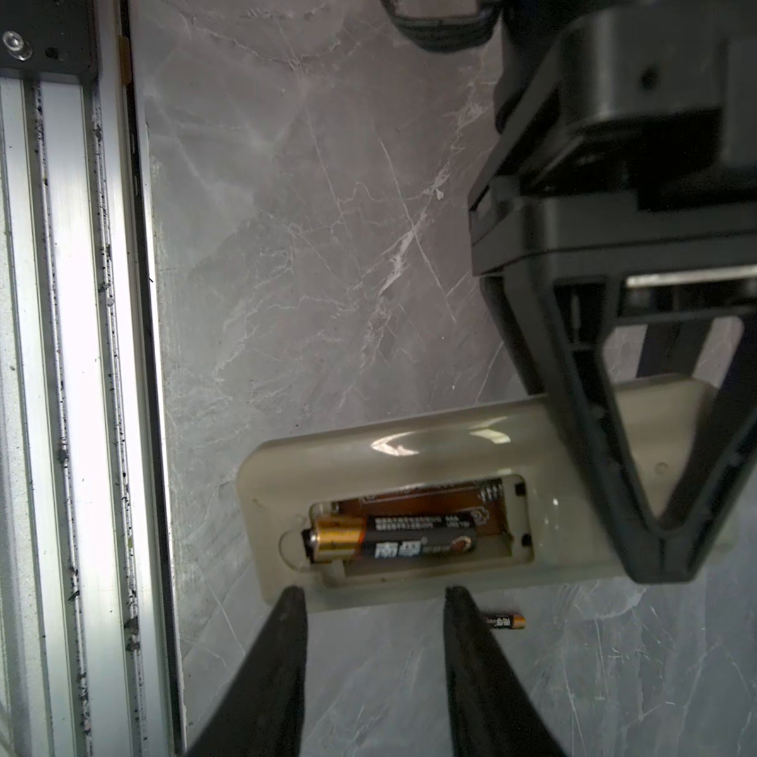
Operator: Suppose someone stood far beyond both objects, looking straight back toward the camera. Which would be nearer to them, the aluminium rail seen at (67, 328) or the remote control seen at (415, 445)?
A: the aluminium rail
B: the remote control
Robot: A
Operator: If a scanner bar swept this photo starting at its right side, which would it pass over sooner, the remote control seen at (415, 445) or the aluminium rail seen at (67, 328)?
A: the remote control
B: the aluminium rail
Robot: A
Operator: A lid slides in horizontally and hides the batteries seen at (395, 541) only after hiding the aluminium rail seen at (67, 328). From which side of the image does it enter: left or right?
A: right
B: left
Robot: B
Operator: Judging sizes from this photo as if everything were the same distance away, would you underestimate or overestimate the size of the remote control seen at (415, 445) relative to the aluminium rail seen at (67, 328)?
A: overestimate
B: underestimate
Robot: A
